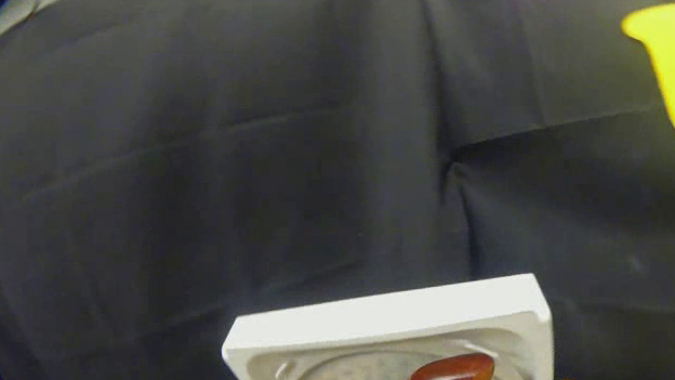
In the comparison between the lid at pixel 393,339 and the point at 374,191, the closer to the camera is the lid at pixel 393,339.
Taking depth into account, the lid at pixel 393,339 and the point at 629,330 are 22 in apart.
The photo places the point at 629,330 at a depth of 16 in.
The point at 277,40 has a depth from the camera of 33 in.
From the look of it, the point at 518,211 is 23 in from the camera.
Of the point at 520,191 and the point at 331,88, the one sitting further away is the point at 331,88.
The point at 604,81 has a depth from the camera of 17 in.
In the real scene, the point at 331,88 and the point at 277,40 are separated by 9 in, point to point.
